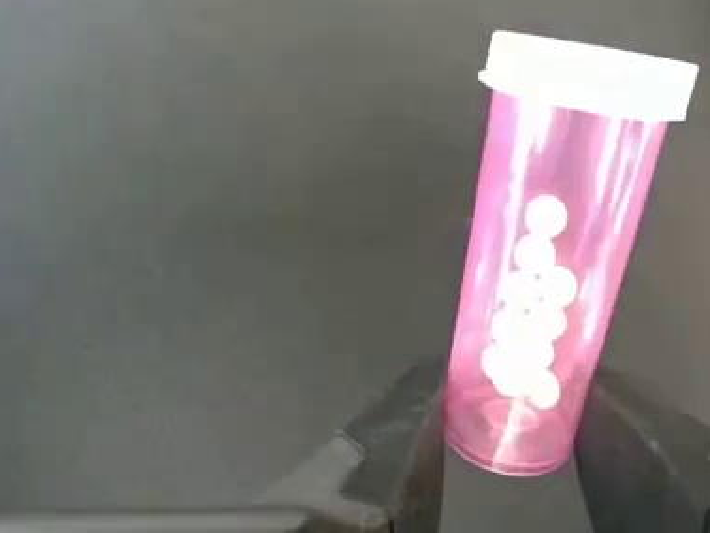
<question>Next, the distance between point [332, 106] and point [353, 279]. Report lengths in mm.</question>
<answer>I'd say 38 millimetres.</answer>
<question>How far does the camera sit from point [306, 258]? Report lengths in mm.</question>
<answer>About 138 millimetres.</answer>
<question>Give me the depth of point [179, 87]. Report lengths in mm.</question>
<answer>Close to 129 millimetres.</answer>
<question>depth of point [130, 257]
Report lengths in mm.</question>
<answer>It's roughly 137 millimetres from the lens.</answer>
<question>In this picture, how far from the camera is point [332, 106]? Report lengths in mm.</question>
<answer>130 millimetres.</answer>
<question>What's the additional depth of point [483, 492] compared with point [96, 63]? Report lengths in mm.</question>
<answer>Around 24 millimetres deeper.</answer>
